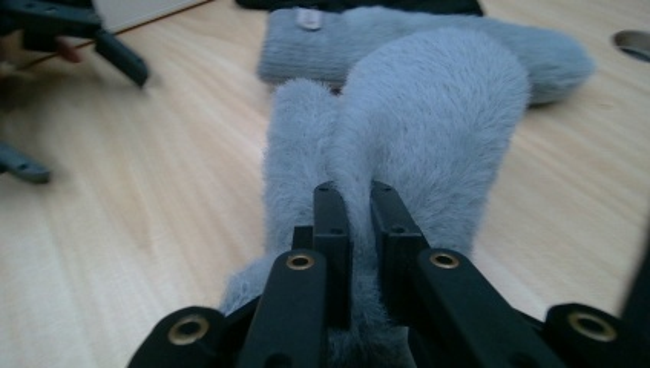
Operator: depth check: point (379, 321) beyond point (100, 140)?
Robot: no
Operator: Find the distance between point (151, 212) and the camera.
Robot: 18.9 centimeters
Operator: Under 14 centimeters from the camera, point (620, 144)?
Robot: no
